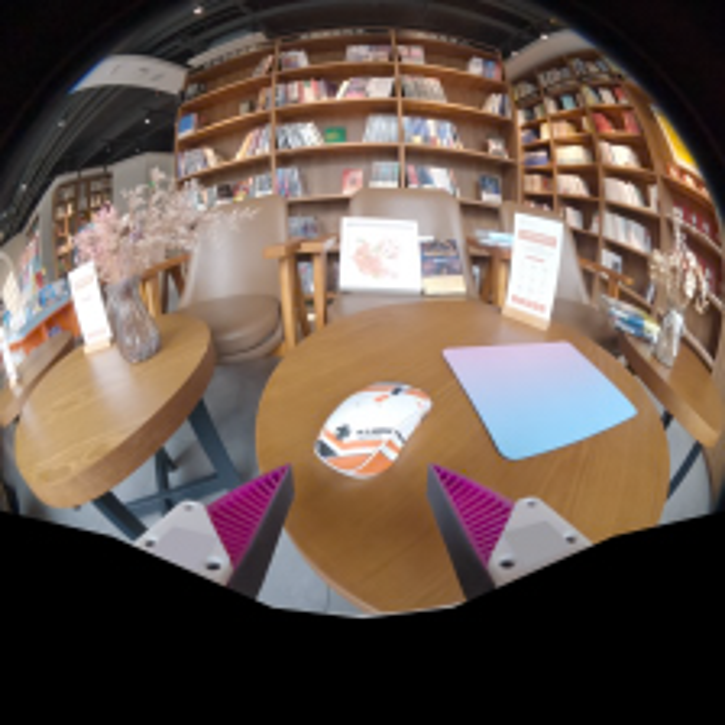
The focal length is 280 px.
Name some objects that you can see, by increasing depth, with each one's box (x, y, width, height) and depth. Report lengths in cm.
1. white orange computer mouse: [314, 382, 116, 97]; 22.5 cm
2. pink blue mouse pad: [443, 343, 195, 117]; 29.1 cm
3. glass vase: [107, 275, 55, 87]; 35.9 cm
4. white sign card: [502, 214, 61, 113]; 41.6 cm
5. beige chair: [502, 201, 129, 155]; 87.9 cm
6. book: [418, 236, 48, 59]; 94.6 cm
7. white sign card: [340, 217, 81, 78]; 95.5 cm
8. beige chair: [307, 188, 172, 142]; 97.7 cm
9. beige chair: [178, 194, 120, 168]; 101.0 cm
10. book: [324, 126, 22, 16]; 152.3 cm
11. book: [479, 175, 23, 29]; 162.1 cm
12. book: [343, 168, 19, 26]; 172.8 cm

